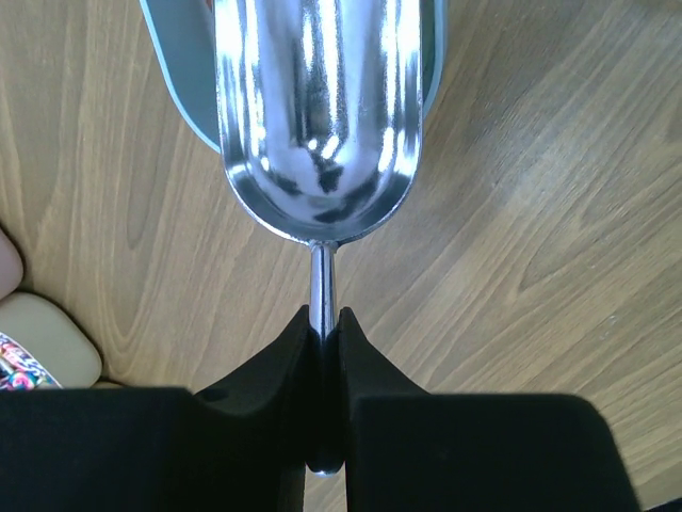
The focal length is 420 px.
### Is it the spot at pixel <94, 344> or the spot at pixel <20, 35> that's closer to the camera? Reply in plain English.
Of the spot at pixel <20, 35> and the spot at pixel <94, 344>, the one nearer the lens is the spot at pixel <20, 35>.

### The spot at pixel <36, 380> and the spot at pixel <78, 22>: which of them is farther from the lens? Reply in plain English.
From the camera's viewpoint, the farther of the spot at pixel <36, 380> and the spot at pixel <78, 22> is the spot at pixel <36, 380>.

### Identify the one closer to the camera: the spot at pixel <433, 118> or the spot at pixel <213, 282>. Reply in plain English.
The spot at pixel <433, 118> and the spot at pixel <213, 282> differ in depth, and the closer of them is the spot at pixel <433, 118>.

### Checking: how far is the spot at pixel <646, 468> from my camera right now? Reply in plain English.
The depth of the spot at pixel <646, 468> is 26.6 centimeters.

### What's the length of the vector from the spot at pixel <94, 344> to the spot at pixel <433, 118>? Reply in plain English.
The spot at pixel <94, 344> and the spot at pixel <433, 118> are 32.7 centimeters apart.

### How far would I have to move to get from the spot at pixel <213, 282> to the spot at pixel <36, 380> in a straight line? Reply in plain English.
In the real scene, the spot at pixel <213, 282> and the spot at pixel <36, 380> are separated by 25.4 centimeters, point to point.

